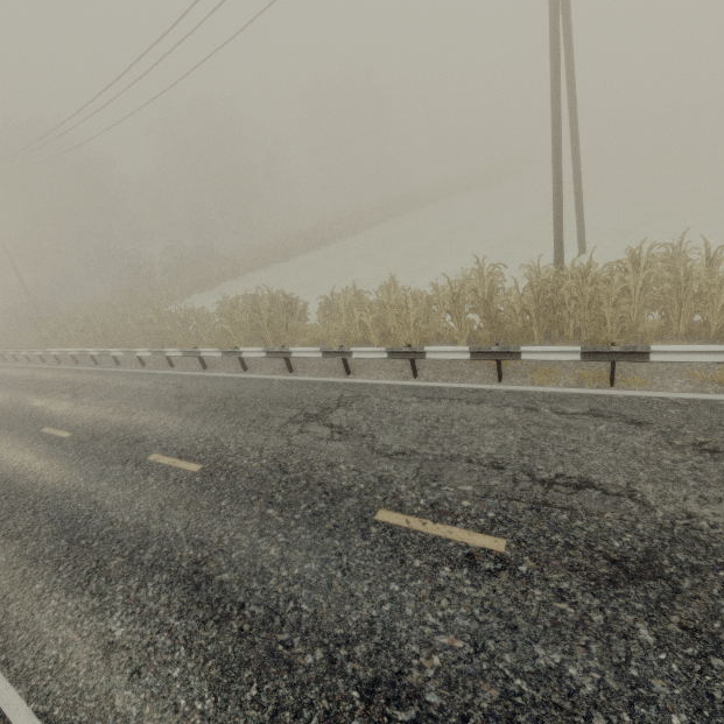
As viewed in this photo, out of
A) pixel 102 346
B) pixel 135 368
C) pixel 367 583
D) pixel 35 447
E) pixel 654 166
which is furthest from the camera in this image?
pixel 654 166

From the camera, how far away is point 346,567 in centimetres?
481

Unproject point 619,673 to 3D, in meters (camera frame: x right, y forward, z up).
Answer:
(2.25, 3.26, -2.71)

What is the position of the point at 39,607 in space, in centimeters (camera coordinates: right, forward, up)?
(-482, 561, -367)

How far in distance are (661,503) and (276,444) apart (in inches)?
244

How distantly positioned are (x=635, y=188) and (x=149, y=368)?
3035 cm

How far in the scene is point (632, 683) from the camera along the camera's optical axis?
3178mm

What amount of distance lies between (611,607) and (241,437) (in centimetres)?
684

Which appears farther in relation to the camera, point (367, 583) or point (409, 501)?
point (409, 501)

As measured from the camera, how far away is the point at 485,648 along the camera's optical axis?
144 inches

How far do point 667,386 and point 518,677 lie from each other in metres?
5.62

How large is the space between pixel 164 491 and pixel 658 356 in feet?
29.9

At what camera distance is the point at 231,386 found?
1093 cm

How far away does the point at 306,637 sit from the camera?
4.21m

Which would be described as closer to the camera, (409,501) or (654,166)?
(409,501)

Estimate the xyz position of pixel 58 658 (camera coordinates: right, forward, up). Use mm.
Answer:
(-3900, 4838, -3810)

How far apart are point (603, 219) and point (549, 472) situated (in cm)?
1989

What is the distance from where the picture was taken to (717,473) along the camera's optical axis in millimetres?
4649

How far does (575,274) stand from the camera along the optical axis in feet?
26.0

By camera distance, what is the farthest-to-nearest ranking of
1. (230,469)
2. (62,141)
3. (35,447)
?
(62,141)
(35,447)
(230,469)

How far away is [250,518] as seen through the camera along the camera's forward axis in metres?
6.00

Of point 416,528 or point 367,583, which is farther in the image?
point 416,528

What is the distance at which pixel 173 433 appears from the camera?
9.17 metres
